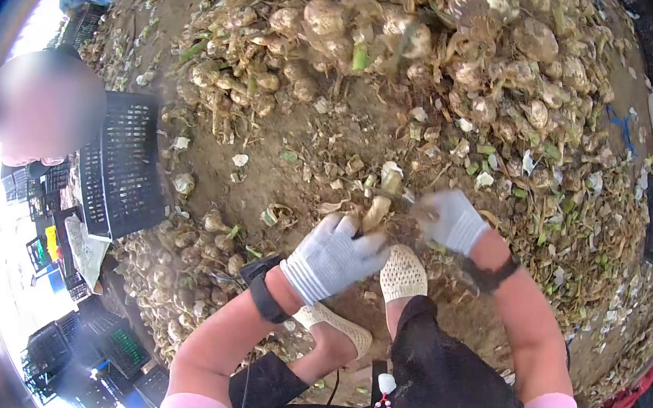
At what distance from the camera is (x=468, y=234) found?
0.28 m

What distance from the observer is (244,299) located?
270mm

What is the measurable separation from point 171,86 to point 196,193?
364 millimetres

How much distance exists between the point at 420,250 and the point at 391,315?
0.14 m

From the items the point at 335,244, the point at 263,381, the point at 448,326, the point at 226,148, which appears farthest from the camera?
the point at 226,148

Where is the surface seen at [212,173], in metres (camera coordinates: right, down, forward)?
(-0.302, -0.082, 0.580)

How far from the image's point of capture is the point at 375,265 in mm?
273

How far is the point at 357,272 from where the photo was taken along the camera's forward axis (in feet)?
0.89

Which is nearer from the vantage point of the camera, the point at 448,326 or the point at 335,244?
the point at 335,244

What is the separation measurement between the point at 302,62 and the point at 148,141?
54.8cm

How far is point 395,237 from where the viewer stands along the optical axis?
1.509 ft

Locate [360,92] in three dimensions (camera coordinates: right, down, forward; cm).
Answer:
(6.2, -21.6, 42.9)

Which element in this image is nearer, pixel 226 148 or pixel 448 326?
pixel 448 326

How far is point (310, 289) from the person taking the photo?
276 millimetres

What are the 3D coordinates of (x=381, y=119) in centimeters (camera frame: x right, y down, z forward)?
(10.4, -16.3, 43.2)

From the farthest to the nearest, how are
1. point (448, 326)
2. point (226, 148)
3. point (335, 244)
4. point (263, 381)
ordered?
1. point (226, 148)
2. point (448, 326)
3. point (263, 381)
4. point (335, 244)

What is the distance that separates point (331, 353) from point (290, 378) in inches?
4.27

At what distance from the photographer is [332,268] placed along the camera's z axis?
0.27 m

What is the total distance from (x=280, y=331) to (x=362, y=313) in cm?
28.6

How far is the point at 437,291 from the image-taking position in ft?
1.46

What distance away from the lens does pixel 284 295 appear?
0.27 meters

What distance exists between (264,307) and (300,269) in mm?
64
